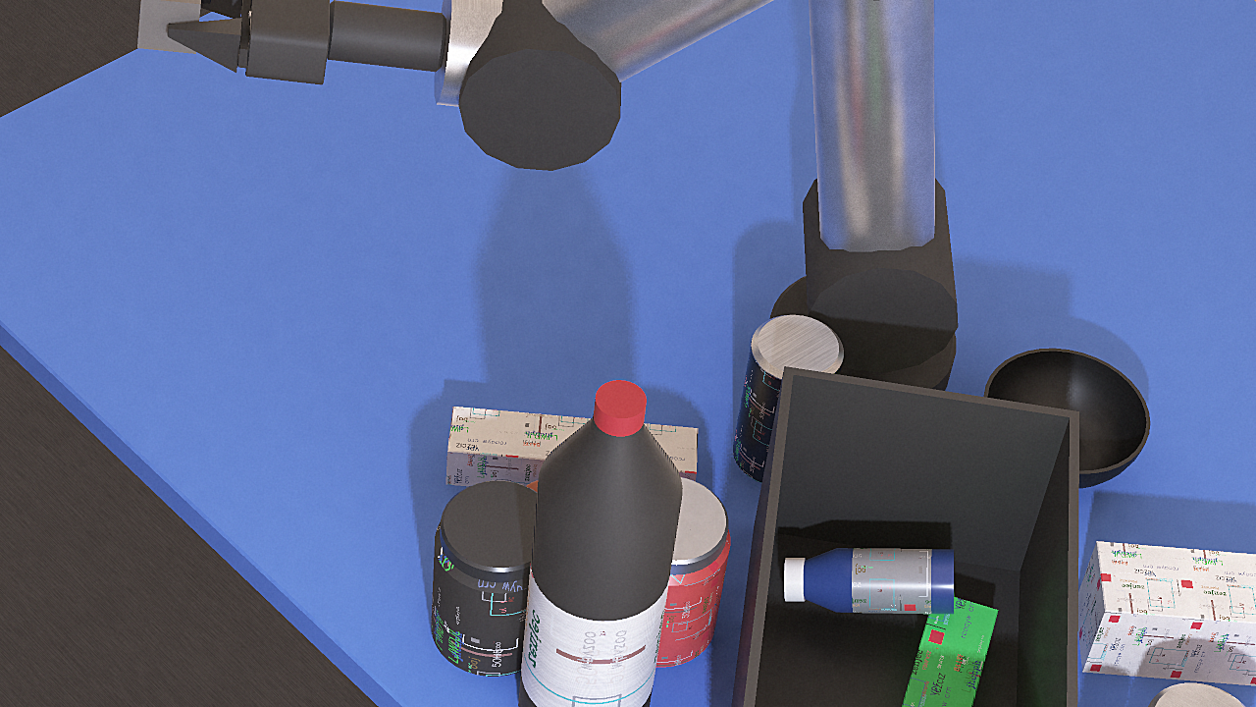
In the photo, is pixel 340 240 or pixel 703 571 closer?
pixel 703 571

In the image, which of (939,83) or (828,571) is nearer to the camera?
(828,571)

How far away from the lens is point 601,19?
1635 millimetres

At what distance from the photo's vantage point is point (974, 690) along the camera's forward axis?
1.65m

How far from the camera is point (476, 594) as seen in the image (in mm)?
1602

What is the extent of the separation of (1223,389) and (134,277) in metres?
0.85

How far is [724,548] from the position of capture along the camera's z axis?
1636 mm

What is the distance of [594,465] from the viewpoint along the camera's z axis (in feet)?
4.76

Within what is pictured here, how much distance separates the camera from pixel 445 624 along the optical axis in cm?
164.5

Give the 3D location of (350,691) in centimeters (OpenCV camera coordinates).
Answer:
(-30.5, 37.3, 271.5)

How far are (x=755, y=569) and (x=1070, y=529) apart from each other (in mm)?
206

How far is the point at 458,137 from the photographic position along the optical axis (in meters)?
2.04

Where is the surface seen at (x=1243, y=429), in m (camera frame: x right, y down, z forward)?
(0.472, 0.058, 1.887)

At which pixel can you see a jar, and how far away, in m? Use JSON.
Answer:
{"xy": [484, 576], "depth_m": 1.592}

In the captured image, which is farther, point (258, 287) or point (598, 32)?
point (258, 287)

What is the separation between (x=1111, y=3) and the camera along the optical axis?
223.4 cm

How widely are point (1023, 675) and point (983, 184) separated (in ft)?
1.71

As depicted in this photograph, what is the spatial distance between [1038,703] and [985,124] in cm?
66.5
